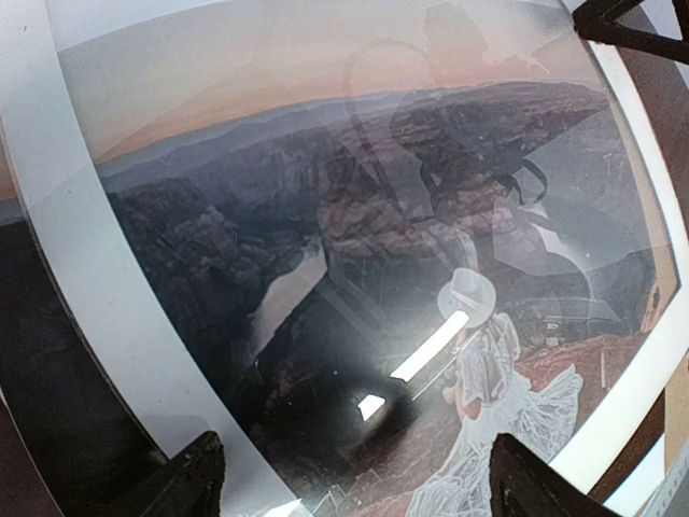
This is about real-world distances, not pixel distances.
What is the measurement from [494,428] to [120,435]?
0.442ft

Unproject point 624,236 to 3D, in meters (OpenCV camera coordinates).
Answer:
(0.151, -0.019, 0.162)

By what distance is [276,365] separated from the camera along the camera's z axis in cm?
10.3

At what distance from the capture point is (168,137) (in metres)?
0.09

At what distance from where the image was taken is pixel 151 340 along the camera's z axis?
9.2 cm

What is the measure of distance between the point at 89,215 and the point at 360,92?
3.78 inches

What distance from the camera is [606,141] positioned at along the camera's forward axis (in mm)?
161

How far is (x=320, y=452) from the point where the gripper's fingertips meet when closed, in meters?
0.02

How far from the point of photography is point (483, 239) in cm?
12.8

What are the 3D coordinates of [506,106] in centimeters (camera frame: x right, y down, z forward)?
(6.6, -7.1, 13.6)

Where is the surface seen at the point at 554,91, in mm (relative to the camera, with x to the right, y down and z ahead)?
(102, -90, 148)

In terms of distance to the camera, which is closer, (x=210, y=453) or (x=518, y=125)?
(x=210, y=453)

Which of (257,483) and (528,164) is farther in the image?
(528,164)

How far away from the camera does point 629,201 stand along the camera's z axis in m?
0.17

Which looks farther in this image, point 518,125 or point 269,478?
point 518,125

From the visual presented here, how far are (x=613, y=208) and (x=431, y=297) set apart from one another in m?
0.13

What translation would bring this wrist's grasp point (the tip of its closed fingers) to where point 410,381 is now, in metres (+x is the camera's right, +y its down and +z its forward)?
(0.018, -0.015, 0.024)

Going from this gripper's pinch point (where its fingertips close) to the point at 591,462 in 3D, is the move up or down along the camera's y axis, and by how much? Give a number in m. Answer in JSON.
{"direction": "down", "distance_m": 0.055}

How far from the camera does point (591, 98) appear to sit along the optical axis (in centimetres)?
15.9

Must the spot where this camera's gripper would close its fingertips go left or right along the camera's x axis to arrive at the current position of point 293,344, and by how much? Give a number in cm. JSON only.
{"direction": "left", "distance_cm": 1.9}

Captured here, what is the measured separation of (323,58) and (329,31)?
0.01m

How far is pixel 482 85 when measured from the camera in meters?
0.13

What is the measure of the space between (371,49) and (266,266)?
8.8 centimetres

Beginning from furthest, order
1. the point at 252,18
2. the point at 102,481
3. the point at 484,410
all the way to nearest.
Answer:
the point at 484,410, the point at 252,18, the point at 102,481

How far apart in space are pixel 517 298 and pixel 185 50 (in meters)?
0.15

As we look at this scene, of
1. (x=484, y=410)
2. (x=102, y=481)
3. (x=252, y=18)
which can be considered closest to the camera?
(x=102, y=481)

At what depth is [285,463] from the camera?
102 mm
